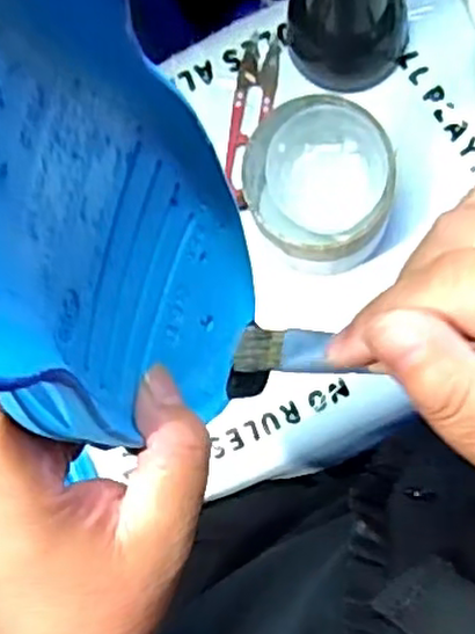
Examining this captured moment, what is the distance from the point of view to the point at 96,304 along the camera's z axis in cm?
21.7

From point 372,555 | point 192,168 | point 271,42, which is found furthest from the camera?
point 271,42

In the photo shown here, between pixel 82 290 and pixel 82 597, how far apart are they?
3.68 inches

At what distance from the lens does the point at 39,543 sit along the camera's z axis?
221 mm

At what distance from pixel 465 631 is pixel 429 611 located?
1.4cm

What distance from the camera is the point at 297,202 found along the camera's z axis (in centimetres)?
46.3

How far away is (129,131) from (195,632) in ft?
0.669

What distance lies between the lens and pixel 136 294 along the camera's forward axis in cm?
24.0

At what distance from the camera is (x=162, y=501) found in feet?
0.780

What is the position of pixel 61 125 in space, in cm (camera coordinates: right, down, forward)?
(-3.5, -3.8, 17.4)

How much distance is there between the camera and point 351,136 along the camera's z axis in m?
0.465

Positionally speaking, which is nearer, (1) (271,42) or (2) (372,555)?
(2) (372,555)

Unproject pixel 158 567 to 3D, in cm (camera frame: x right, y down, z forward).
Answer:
(-2.5, 7.9, 23.9)

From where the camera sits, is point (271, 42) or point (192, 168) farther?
point (271, 42)

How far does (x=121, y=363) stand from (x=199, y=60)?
31.6cm

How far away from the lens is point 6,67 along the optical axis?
14.8cm

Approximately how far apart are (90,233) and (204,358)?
90mm

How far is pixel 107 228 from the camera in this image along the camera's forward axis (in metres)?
0.215

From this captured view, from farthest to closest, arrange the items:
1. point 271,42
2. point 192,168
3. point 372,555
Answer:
point 271,42, point 372,555, point 192,168

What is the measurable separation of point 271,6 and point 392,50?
80 millimetres

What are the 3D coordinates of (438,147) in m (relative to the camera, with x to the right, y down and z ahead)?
(0.121, -0.098, 0.485)

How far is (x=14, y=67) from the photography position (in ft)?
0.493
